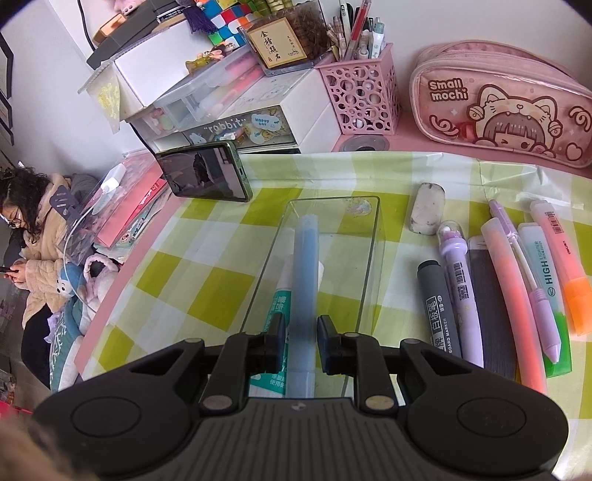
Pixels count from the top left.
Judging by eye, the pale blue tube at <306, 281> is 145 millimeters from the camera.
Checking the worn eraser at <427, 209> against point <243, 229>, the farther from the camera turns out to be point <243, 229>.
In the real scene, the worn eraser at <427, 209> and point <267, 223> are separated by 152 millimeters, point to point.
From the lens, point <267, 223> is about 273 millimeters away.
The distance between the lens and point <328, 107> is 282 millimeters.
Point <97, 66> is at a depth of 198 millimeters.
